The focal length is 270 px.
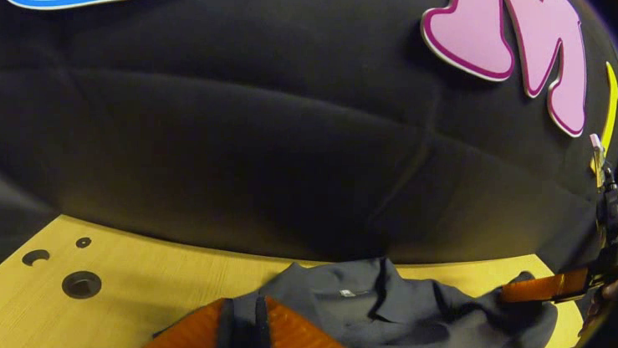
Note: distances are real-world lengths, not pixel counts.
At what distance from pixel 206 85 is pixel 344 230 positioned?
0.741 feet

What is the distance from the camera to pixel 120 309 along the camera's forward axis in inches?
7.65

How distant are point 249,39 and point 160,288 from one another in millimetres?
299

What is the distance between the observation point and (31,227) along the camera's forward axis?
0.769 feet

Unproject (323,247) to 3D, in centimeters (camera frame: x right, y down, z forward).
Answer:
(2.0, 10.2, 32.2)

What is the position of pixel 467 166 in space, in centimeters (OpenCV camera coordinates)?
(18.0, -1.0, 26.5)

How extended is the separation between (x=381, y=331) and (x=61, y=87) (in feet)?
1.483

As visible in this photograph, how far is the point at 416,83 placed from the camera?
203mm

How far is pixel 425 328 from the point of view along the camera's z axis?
0.910ft

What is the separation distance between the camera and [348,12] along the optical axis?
0.163 meters

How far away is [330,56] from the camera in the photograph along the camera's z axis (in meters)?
0.183

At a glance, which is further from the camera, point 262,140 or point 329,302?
point 329,302

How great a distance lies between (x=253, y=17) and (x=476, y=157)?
0.266 meters

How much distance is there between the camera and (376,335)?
259 millimetres

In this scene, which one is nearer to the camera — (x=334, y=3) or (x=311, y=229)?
(x=334, y=3)

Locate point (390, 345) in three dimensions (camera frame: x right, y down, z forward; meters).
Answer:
(0.108, 0.216, 0.237)

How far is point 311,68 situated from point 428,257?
35.5cm

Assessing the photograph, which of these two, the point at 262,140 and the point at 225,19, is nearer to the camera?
the point at 225,19

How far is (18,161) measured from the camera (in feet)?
0.599

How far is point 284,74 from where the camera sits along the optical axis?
187 millimetres

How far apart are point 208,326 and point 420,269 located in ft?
1.296
